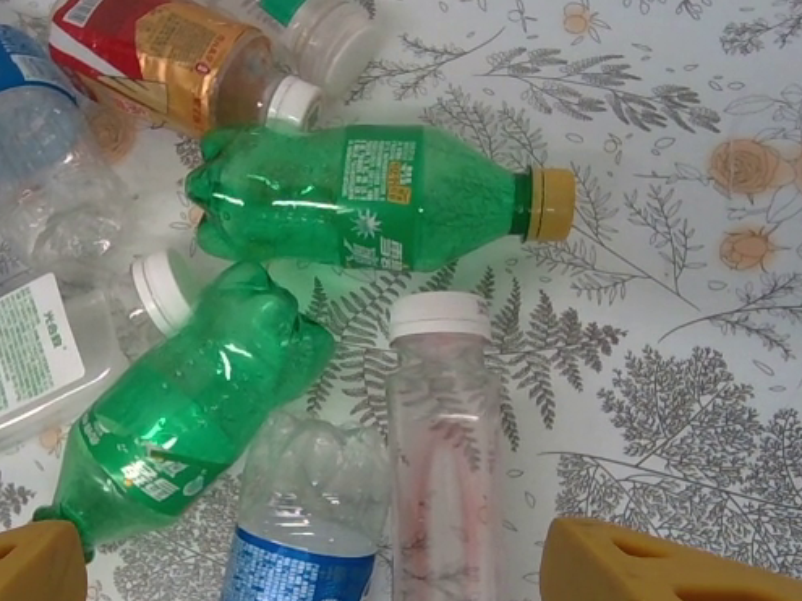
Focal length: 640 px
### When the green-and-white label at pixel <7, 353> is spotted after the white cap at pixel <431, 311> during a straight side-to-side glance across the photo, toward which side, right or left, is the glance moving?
left

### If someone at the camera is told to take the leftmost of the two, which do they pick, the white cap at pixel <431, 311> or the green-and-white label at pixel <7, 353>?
the green-and-white label

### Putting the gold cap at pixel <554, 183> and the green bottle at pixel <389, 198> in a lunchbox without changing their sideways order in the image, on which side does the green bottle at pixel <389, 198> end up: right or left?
left

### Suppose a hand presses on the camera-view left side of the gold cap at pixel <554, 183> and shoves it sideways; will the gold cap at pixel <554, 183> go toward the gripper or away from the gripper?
away from the gripper

